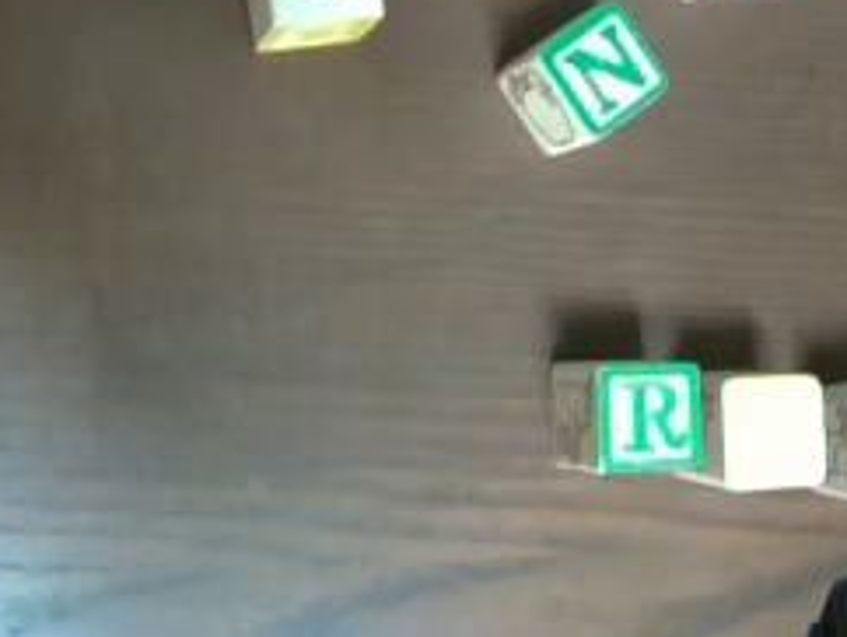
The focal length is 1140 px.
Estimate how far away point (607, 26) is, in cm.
30.6
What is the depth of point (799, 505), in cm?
34.0
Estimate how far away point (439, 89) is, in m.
0.33
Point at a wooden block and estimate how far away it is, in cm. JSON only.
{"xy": [586, 82], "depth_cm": 30.5}
